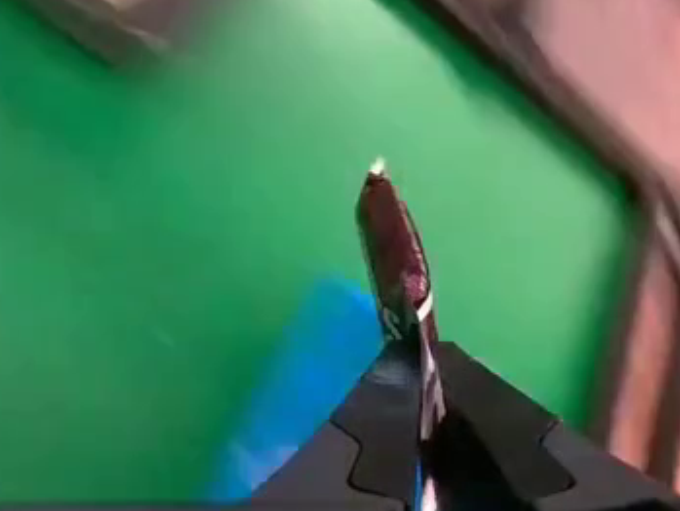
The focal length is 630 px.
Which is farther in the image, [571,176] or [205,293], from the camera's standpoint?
[571,176]

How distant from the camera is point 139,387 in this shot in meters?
0.244

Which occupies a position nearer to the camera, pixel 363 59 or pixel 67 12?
pixel 67 12

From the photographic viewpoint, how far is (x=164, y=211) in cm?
26.6

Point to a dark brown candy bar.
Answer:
[392, 262]

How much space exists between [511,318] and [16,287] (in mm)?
231

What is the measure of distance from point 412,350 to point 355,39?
0.267 metres

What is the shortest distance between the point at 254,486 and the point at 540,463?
20.4cm

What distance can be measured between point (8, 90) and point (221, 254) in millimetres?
102

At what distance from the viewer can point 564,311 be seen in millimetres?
350

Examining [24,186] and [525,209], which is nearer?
[24,186]

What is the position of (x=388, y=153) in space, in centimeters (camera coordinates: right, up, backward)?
(2.6, 5.2, -32.4)

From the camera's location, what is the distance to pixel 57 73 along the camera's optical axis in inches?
10.31

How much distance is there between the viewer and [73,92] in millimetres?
263

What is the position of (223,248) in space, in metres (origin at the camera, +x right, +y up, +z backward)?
(-0.049, 0.003, -0.273)

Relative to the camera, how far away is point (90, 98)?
265 millimetres

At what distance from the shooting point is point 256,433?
258 mm

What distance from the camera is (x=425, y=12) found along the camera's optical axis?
0.360 m
